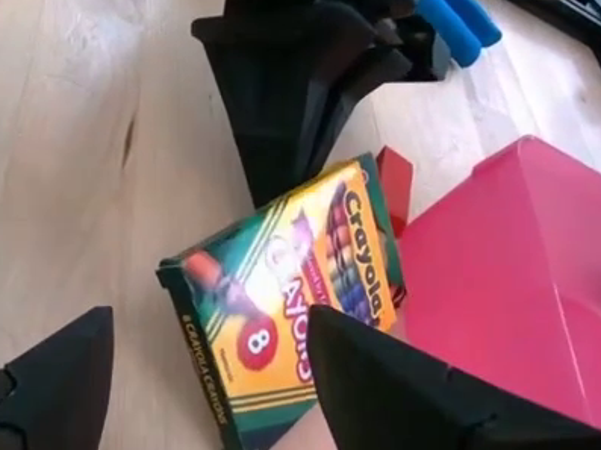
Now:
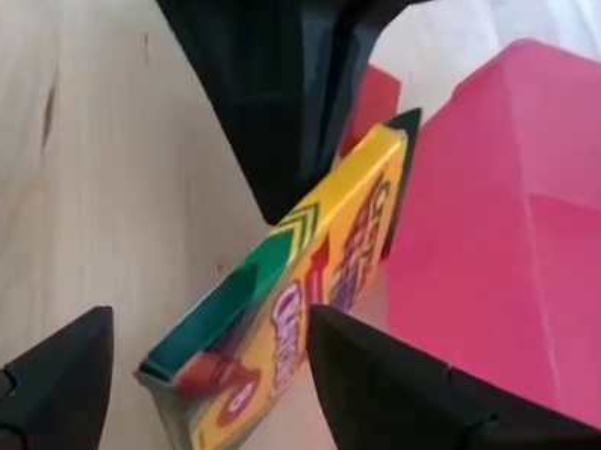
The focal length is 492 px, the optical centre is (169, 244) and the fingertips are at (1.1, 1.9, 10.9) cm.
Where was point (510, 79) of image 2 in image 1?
[525, 167]
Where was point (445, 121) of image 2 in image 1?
[464, 195]
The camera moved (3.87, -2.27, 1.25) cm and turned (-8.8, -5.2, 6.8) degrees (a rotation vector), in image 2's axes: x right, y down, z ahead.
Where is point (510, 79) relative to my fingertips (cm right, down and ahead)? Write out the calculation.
In image 1: (525, 167)
Lens distortion: small
Corrected for the turn = (525, 167) rotated by (8.8, 5.2, -6.8) degrees = (599, 27)
Disparity in x = 599 - 510 = 89 px
Pixels from centre = 599 - 169 = 430 px
Depth = (focal length * move right - pixels from centre * move ahead) / disparity = (492 * 3.87 - 430 * 1.25) / 89 = (1904.04 - 537.5) / 89 = 1366.54 / 89 = 15.4 cm
Right of the camera ≈ 10.9 cm
Down from the camera ≈ -5.2 cm
Offset = (right, down, depth) - fingertips = (10.9, -5.2, 15.4) - (1.1, 1.9, 10.9) = (9.8, -7.1, 4.5) cm
Between the fingers? no
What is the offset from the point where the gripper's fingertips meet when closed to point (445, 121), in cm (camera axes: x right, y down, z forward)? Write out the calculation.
In image 1: (464, 195)
Lens distortion: small
Corrected for the turn = (464, 195) rotated by (8.8, 5.2, -6.8) degrees = (527, 70)
Disparity in x = 527 - 445 = 82 px
Pixels from centre = 527 - 169 = 358 px
Depth = (focal length * move right - pixels from centre * move ahead) / disparity = (492 * 3.87 - 358 * 1.25) / 82 = (1904.04 - 447.5) / 82 = 1456.54 / 82 = 17.8 cm
Right of the camera = (x - centre x) * depth / focal length = (445 - 169) * 17.8 / 492 = 10.0 cm
Down from the camera = (y - centre y) * depth / focal length = (121 - 244) * 17.8 / 492 = -4.5 cm
Offset = (right, down, depth) - fingertips = (10.0, -4.5, 17.8) - (1.1, 1.9, 10.9) = (8.9, -6.4, 6.9) cm
Between the fingers? no
